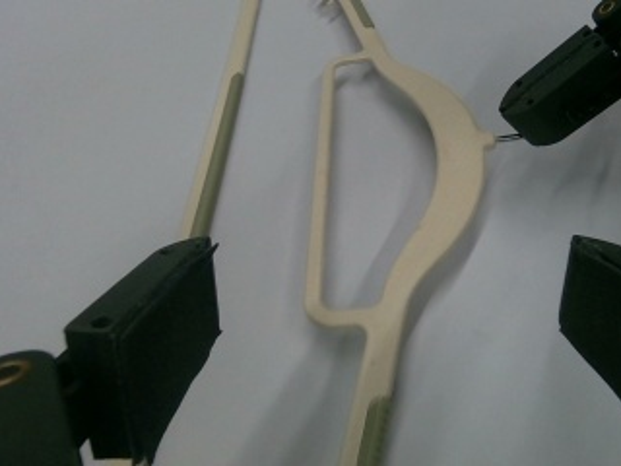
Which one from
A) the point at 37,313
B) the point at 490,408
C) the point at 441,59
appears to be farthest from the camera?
the point at 441,59

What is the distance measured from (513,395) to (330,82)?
0.564 ft

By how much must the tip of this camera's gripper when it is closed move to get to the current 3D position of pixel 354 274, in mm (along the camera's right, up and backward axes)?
(-3, -9, -48)

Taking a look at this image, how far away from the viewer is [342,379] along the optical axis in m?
0.137

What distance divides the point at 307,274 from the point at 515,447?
87 millimetres

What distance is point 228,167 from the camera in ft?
0.647

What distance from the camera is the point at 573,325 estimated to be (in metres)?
0.088

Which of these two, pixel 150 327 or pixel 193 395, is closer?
pixel 150 327

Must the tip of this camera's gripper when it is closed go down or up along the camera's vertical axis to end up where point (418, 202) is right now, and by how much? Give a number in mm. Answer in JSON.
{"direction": "up", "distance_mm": 19}

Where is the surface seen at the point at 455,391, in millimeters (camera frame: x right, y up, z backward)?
(47, -51, -131)

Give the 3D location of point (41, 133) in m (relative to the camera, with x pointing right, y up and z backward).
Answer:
(-0.135, 0.051, -0.222)

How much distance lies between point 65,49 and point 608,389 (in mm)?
325

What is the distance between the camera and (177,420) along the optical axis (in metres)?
0.135

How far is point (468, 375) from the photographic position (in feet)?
0.438

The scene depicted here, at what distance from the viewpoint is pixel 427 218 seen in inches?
6.53

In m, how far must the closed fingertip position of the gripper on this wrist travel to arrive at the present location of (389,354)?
0.042

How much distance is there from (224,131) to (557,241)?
0.157 metres

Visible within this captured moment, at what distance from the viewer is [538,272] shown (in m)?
0.152

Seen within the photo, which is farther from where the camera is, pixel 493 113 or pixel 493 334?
pixel 493 113

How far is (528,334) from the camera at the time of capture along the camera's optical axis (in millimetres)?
139

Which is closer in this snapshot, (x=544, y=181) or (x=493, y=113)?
(x=544, y=181)

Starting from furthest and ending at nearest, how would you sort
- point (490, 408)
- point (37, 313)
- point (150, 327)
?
point (37, 313) > point (490, 408) > point (150, 327)

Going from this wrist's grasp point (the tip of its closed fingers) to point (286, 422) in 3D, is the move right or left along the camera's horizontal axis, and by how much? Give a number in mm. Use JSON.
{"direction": "left", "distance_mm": 27}

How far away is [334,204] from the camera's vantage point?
17.9cm

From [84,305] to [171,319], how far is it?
0.103 m

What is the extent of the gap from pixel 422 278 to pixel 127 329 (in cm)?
11.0

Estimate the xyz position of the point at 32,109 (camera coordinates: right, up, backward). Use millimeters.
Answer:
(-147, 66, -234)
